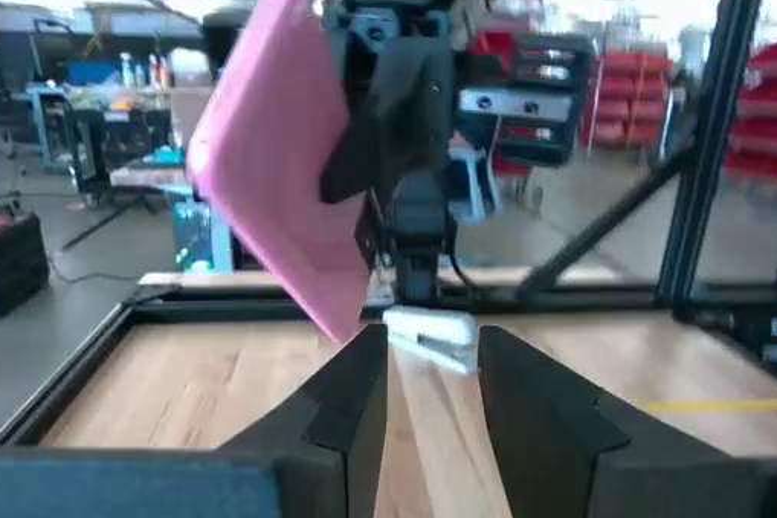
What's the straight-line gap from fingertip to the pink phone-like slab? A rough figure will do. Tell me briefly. roughly 8 cm
